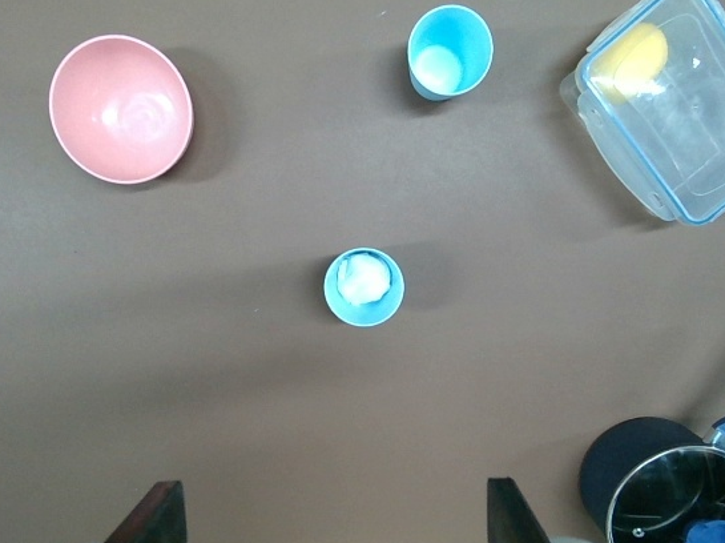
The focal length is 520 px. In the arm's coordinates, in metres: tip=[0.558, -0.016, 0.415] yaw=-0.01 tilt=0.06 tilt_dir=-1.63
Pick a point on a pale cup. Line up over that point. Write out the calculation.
Pale cup: at (365, 288)
Going straight down, the gripper lands at: (359, 288)
Error right in the image ≈ 0.006 m
Error up in the image ≈ 0.000 m
Image right, in the arm's axes = (cos(yaw), sin(yaw)) = (cos(-0.01), sin(-0.01)) = (1.000, -0.010)
Image up, in the arm's axes = (-sin(yaw), cos(yaw)) = (0.010, 1.000)
Move = error right · image right + error up · image up = 0.006 · (1.000, -0.010) + 0.000 · (0.010, 1.000) = (0.006, 0.000) m
Goal = tip + move = (0.558, -0.016) + (0.006, 0.000) = (0.564, -0.016) m
Length of the move = √(0.006² + 0.000²) = 0.006 m
Lined up before the move (within 0.02 m)? 0.006 < 0.02, so yes
